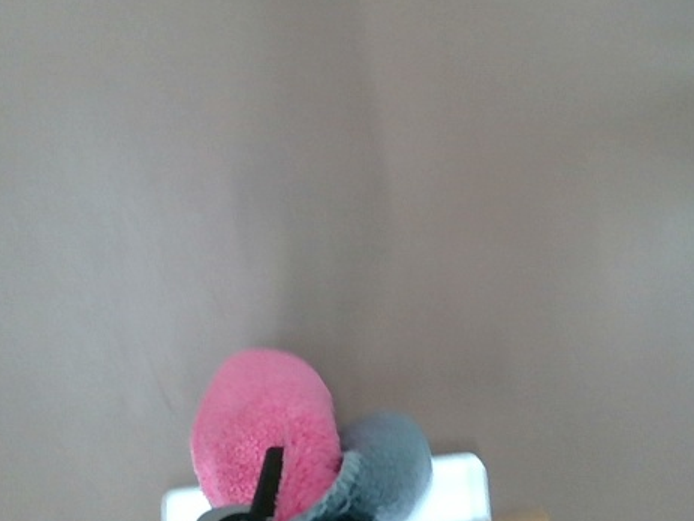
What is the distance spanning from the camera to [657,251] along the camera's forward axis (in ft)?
1.67

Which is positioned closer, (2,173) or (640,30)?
(2,173)

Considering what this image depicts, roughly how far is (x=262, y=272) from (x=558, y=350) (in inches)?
9.79

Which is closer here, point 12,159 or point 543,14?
point 12,159

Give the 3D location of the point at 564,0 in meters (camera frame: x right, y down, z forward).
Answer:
(0.190, -0.228, 0.514)

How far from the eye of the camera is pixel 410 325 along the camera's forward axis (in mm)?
457

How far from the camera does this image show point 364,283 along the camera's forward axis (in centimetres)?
45.3

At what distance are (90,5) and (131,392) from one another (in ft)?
0.95

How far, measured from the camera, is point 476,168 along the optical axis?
482 millimetres

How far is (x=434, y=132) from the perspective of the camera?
47.8 cm

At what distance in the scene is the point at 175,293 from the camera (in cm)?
42.3

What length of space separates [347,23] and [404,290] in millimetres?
221

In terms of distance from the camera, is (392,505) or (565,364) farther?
(565,364)

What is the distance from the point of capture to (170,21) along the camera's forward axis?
442mm

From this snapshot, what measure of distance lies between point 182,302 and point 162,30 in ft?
0.68

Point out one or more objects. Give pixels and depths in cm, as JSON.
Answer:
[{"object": "towel", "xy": [266, 422], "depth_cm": 16.5}]

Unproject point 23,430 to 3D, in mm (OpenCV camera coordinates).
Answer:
(-224, 117, 393)

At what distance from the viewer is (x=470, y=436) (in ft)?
1.49
